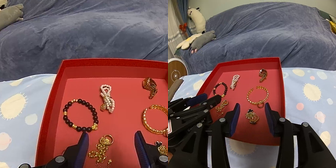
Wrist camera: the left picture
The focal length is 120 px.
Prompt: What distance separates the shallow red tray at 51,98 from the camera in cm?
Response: 18.4 centimeters.

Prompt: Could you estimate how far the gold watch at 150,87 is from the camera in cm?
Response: Close to 22.8 centimeters.

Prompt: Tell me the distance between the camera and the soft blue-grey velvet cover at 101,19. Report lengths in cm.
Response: 65.3 centimeters, roughly.

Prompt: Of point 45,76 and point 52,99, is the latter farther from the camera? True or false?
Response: False.

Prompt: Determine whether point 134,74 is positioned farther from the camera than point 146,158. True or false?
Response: True.

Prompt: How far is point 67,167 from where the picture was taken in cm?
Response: Its depth is about 6.9 centimeters.

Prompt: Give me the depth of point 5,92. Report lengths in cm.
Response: I'd estimate 26.1 centimeters.

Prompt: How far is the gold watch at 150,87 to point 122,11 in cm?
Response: About 81.1 centimeters apart.

